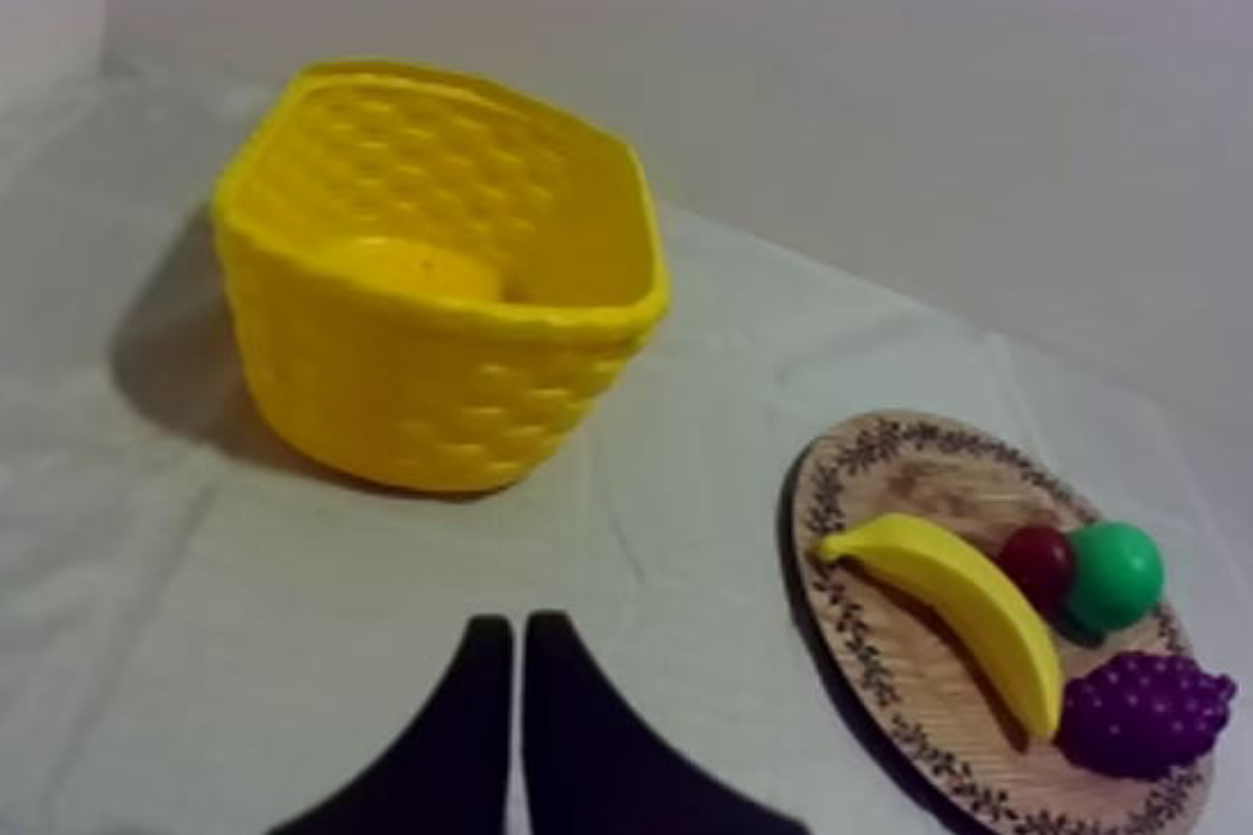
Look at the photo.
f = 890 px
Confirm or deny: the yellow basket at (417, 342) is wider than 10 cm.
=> Yes.
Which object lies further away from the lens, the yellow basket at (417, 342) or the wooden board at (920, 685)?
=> That would be the wooden board.
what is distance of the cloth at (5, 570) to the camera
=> Approximately 30.4 cm.
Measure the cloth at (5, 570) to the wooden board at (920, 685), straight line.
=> It's about 39.7 cm.
